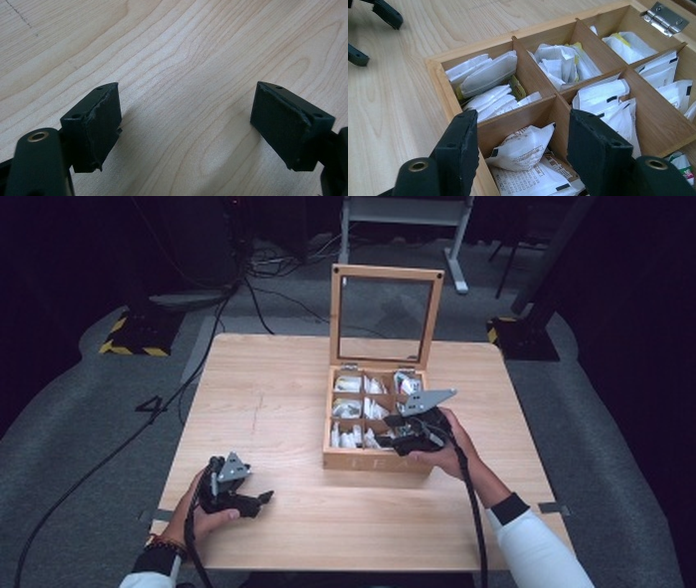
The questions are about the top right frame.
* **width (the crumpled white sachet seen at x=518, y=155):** 28 mm
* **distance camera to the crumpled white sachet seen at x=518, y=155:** 157 mm
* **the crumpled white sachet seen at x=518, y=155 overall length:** 51 mm
